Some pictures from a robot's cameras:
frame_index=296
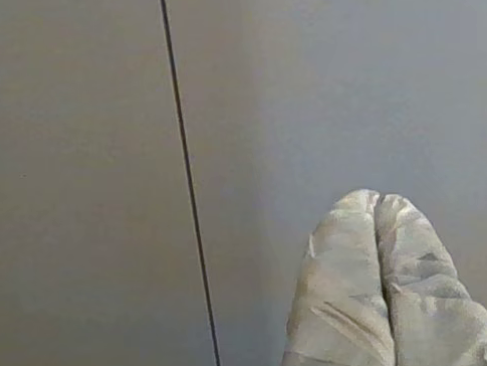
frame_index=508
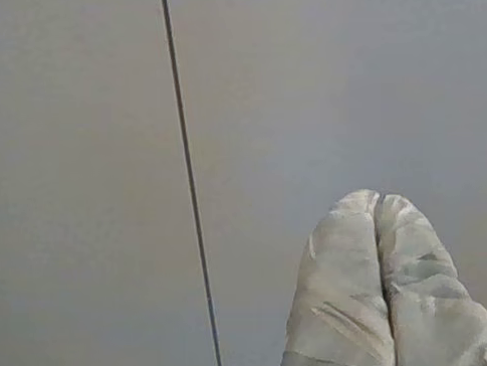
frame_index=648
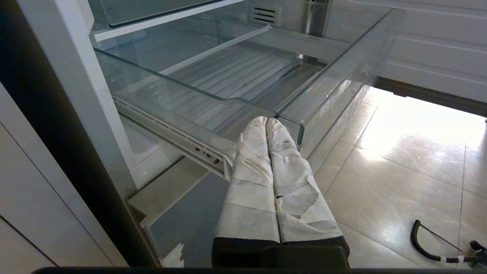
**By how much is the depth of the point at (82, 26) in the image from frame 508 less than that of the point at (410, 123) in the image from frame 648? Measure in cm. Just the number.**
95.5

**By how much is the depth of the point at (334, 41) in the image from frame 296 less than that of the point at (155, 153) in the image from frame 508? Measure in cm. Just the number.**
12.0

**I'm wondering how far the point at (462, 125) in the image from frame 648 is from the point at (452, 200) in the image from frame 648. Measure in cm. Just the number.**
70.1

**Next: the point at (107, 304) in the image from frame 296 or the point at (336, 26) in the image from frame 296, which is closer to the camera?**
point at (336, 26) in the image from frame 296

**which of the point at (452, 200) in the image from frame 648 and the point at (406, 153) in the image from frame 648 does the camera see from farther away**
point at (406, 153) in the image from frame 648

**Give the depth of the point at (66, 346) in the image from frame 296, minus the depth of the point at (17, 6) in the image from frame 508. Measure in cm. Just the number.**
29.1

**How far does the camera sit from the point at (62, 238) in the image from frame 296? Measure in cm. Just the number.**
86.3

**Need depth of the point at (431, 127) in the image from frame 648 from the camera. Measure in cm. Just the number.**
162.7

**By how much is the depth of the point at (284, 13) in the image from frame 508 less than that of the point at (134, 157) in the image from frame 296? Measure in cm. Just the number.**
11.7

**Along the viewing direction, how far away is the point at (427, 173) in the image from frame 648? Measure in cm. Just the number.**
137.4

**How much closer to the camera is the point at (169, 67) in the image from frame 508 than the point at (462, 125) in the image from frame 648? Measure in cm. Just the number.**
94.1

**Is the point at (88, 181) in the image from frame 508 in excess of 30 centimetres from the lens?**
yes

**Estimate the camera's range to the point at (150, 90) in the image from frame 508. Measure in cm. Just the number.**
72.9

